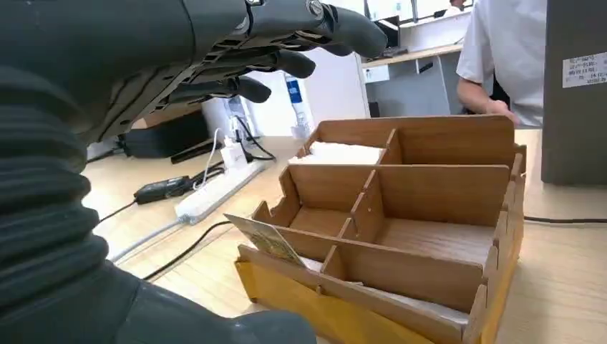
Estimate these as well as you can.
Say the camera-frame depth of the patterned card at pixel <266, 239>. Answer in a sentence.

The distance from the camera to the patterned card at pixel <266, 239> is 9.1 in.

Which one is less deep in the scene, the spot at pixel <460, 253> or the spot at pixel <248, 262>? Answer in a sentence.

Out of the spot at pixel <460, 253> and the spot at pixel <248, 262>, closest to the camera is the spot at pixel <460, 253>.

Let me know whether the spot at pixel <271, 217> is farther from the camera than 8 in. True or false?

True.

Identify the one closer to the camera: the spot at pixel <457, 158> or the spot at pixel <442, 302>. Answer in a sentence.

Weighing the spot at pixel <457, 158> against the spot at pixel <442, 302> for camera distance, the nearer is the spot at pixel <442, 302>.

